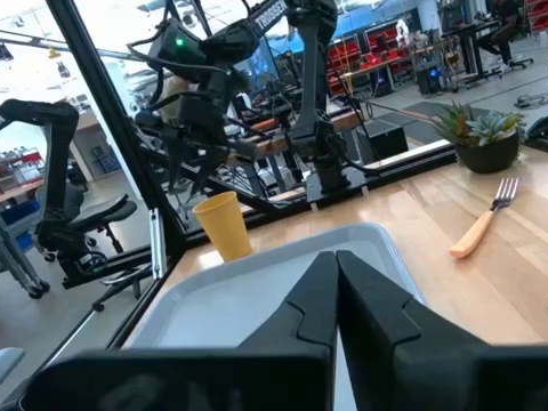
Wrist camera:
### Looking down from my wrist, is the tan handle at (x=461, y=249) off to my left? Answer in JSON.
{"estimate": false}

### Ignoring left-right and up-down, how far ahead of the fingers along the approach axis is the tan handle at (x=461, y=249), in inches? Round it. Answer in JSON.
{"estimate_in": 12}

